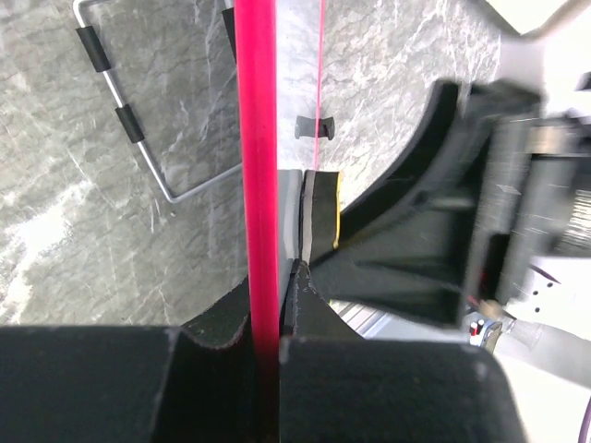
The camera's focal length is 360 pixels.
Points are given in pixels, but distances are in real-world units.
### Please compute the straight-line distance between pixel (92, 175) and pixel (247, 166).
Close to 246mm.

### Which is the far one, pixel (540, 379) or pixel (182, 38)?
Pixel (540, 379), it's more distant.

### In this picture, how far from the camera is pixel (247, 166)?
The depth is 62mm.

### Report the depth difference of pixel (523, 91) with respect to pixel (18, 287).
I'd say -116mm.

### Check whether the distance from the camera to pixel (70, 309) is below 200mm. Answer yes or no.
No

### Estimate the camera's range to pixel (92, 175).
Its depth is about 263mm.

